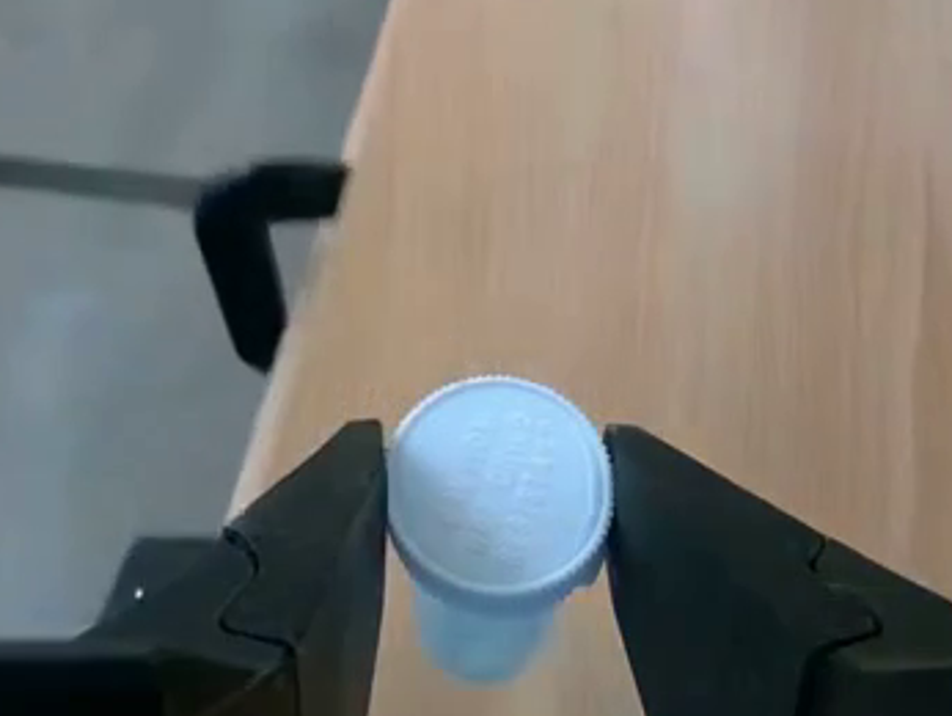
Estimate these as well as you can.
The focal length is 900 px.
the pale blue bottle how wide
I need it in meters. Roughly 0.022 metres.
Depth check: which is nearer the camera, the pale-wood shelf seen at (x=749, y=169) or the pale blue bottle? The pale blue bottle.
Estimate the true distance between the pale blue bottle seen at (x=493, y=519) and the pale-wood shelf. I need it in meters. Roughly 0.160 metres.
